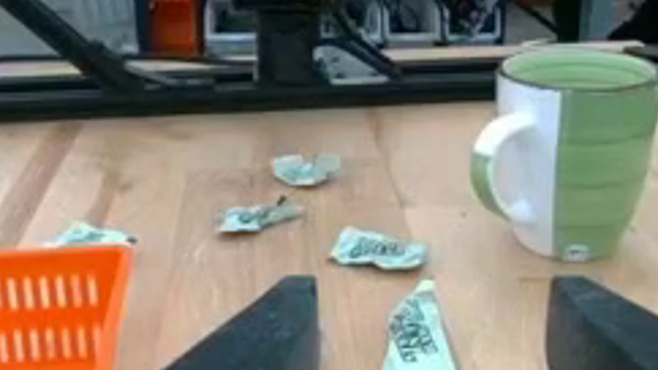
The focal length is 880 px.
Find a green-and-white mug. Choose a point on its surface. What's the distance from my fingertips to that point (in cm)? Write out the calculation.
Where the fingertips would meet: at (429, 314), depth ≈ 10.9 cm
Green-and-white mug: at (566, 142), depth ≈ 45.4 cm
Forward = object depth − fingertip depth = 45.4 − 10.9 = 34.5 cm
Right of the fingertips ≈ 10.4 cm
Down from the fingertips ≈ -3.0 cm
Straight-line distance = √(forward² + right² + down²) = √(34.5² + 10.4² + (-3.0)²) = 36.2 cm
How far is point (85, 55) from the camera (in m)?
0.728
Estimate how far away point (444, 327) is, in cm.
43.4
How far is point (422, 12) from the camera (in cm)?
235.3
